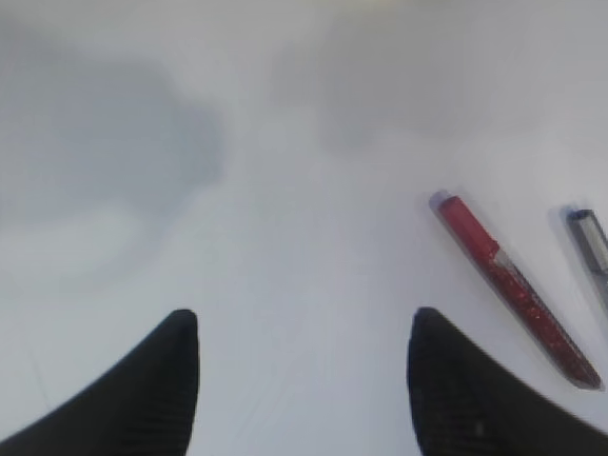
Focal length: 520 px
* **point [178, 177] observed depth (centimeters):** 22.2
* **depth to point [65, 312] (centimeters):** 22.1
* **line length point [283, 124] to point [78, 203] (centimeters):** 9.3
